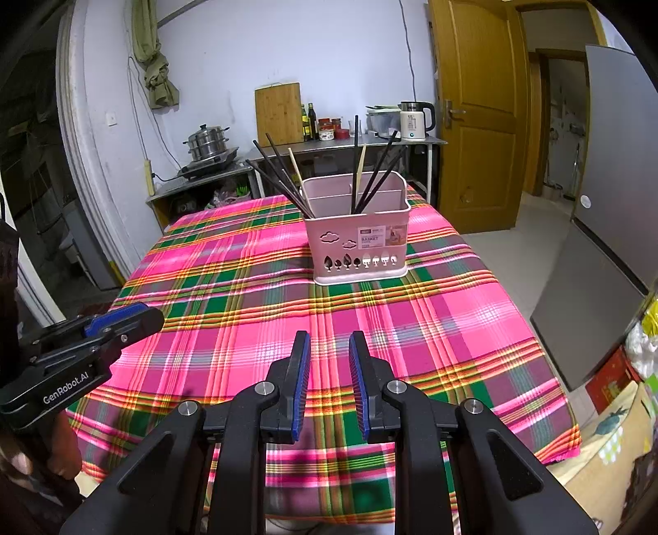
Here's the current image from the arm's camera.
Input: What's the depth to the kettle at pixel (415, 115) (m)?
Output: 1.124 m
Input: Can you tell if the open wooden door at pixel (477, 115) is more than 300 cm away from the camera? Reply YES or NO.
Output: NO
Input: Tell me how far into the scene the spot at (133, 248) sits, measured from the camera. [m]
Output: 1.174 m
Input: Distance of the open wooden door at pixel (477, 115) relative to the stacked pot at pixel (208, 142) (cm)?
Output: 170.2 cm
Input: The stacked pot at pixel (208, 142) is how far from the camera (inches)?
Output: 49.5 in
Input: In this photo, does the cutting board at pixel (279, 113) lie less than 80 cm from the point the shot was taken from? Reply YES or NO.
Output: NO
